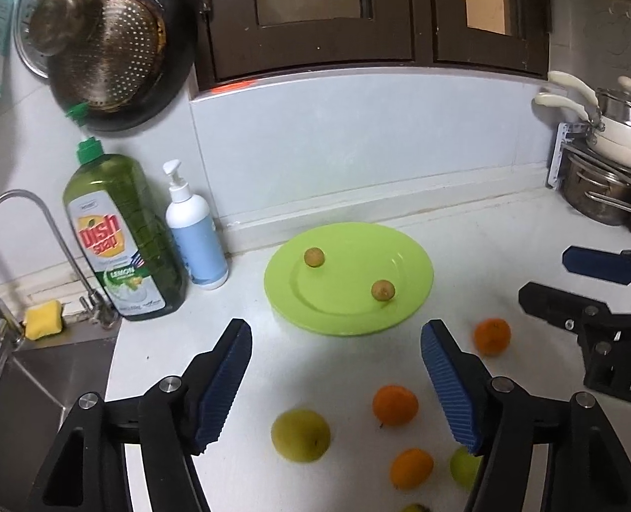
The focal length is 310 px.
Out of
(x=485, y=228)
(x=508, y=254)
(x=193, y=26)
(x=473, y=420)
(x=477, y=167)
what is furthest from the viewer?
(x=477, y=167)

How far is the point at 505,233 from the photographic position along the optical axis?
44.8 centimetres

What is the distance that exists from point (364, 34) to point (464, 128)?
23.8 centimetres

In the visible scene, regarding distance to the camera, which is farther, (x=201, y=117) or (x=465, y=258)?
(x=465, y=258)

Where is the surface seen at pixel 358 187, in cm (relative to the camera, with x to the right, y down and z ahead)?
(7.0, -11.1, 48.7)

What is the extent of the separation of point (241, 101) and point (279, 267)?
0.768ft

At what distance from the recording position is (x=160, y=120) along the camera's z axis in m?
0.350

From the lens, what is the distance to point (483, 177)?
519 mm

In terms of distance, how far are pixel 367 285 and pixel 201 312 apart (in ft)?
0.731

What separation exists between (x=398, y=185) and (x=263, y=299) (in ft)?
0.958

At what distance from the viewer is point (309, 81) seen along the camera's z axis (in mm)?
371

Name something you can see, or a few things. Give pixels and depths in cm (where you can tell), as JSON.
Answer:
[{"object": "tap", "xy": [47, 216]}, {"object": "green dish soap bottle", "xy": [120, 236], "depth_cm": 30.2}, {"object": "rack", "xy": [624, 176]}, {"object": "white pump bottle", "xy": [195, 236], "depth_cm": 36.4}, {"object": "lime green plate", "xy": [405, 301], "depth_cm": 34.7}]

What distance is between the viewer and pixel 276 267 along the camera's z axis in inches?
16.35

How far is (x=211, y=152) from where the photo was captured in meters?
0.398

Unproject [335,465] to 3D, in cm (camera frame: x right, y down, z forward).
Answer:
(1.4, 18.0, 21.9)

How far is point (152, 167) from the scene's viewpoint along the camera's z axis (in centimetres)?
38.5

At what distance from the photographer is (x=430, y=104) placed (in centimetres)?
42.4

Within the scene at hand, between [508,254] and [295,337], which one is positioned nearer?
[295,337]
